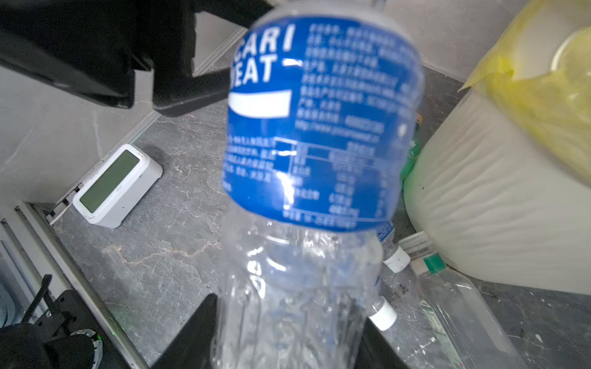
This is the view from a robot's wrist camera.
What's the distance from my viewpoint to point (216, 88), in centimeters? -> 9.5cm
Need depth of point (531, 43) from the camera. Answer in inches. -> 6.7in
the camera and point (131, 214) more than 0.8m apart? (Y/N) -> N
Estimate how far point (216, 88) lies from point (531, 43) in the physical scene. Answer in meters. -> 0.228m
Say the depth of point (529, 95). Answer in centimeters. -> 16.3cm
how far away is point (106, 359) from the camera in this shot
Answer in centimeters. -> 28.9cm
